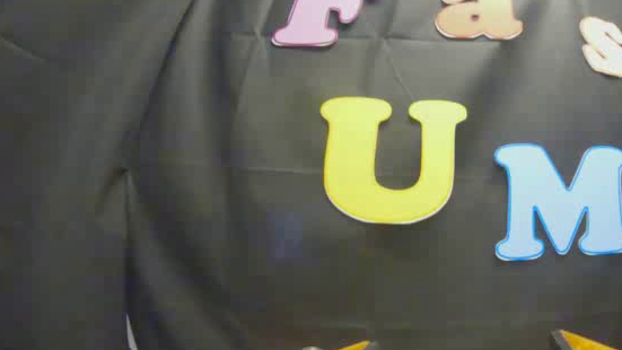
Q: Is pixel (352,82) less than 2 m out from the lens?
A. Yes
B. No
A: A.
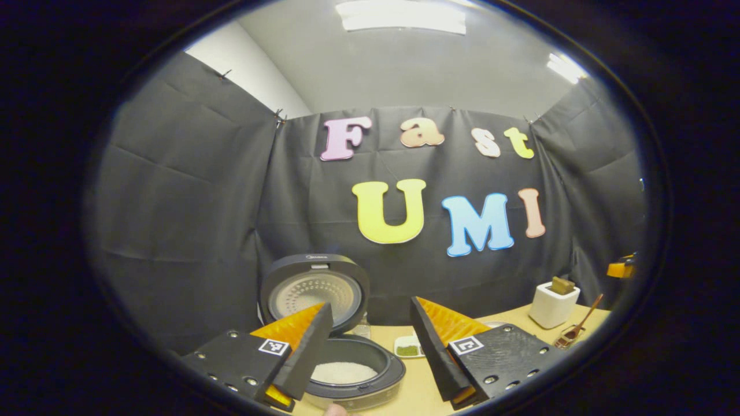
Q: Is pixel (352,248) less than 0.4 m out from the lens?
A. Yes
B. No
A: B.
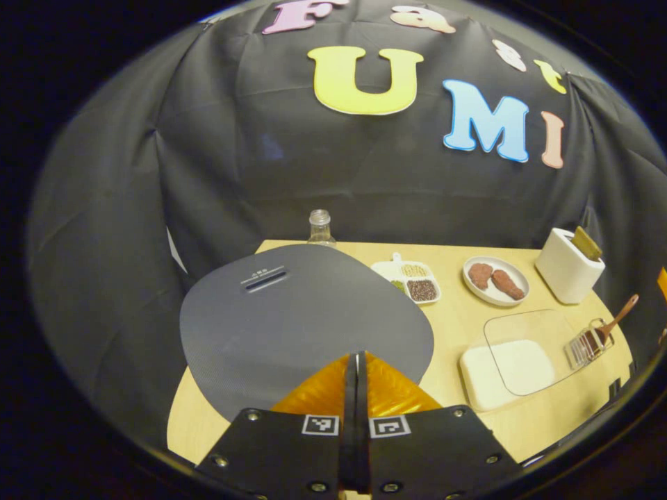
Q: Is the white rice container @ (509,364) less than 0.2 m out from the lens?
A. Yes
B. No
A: B.
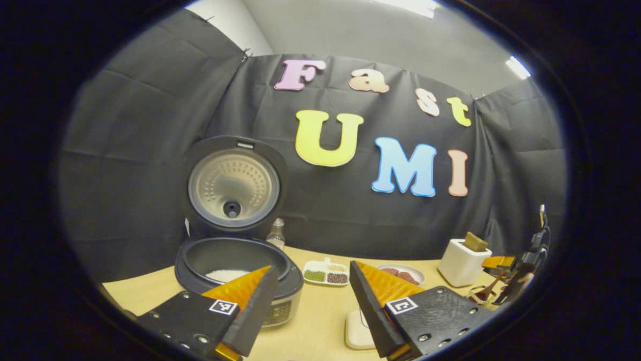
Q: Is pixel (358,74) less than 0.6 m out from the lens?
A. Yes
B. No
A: B.
